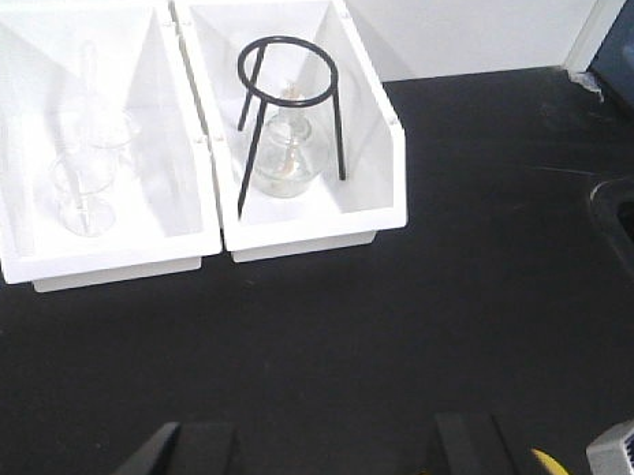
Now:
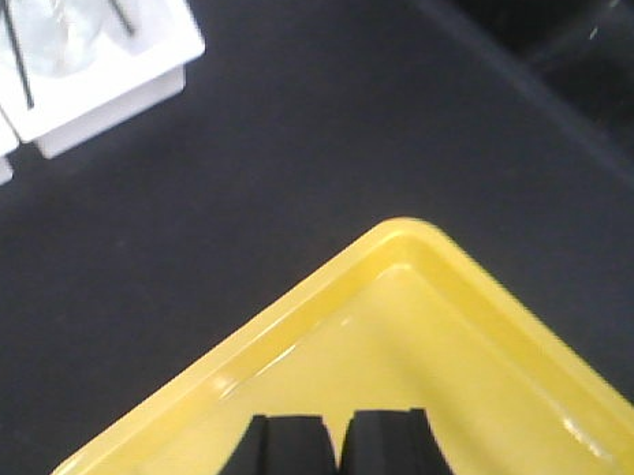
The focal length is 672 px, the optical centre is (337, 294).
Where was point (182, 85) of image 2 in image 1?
[370, 241]
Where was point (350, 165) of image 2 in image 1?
[495, 371]
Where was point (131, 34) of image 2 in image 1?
[343, 180]
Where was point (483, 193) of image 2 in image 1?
hidden
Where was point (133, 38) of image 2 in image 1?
[342, 183]
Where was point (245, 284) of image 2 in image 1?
[362, 449]
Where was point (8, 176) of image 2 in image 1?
[198, 267]
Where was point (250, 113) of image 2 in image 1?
[420, 286]
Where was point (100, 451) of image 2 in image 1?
out of view
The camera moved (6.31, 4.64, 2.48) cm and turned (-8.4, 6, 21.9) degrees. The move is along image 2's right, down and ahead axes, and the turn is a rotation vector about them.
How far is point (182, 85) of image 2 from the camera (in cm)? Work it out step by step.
Same point in image 1: (370, 241)
Lens distortion: small
Corrected for the turn = (370, 241) rotated by (8.4, -6, -21.9) degrees = (259, 147)
Disparity in x = 259 - 182 = 77 px
Pixels from centre = 259 - 337 = -78 px
Depth = (focal length · move right - pixels from centre · move ahead) / disparity = (672 · 6.31 - (-78) · 2.48) / 77 = (4240.32 - (-193.44)) / 77 = 4433.76 / 77 = 57.6 cm
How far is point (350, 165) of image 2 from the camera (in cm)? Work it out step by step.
Same point in image 1: (495, 371)
Lens distortion: small
Corrected for the turn = (495, 371) rotated by (8.4, -6, -21.9) degrees = (422, 224)
Disparity in x = 422 - 350 = 72 px
Pixels from centre = 422 - 337 = 85 px
Depth = (focal length · move right - pixels from centre · move ahead) / disparity = (672 · 6.31 - 85 · 2.48) / 72 = (4240.32 - 210.8) / 72 = 4029.52 / 72 = 56.0 cm
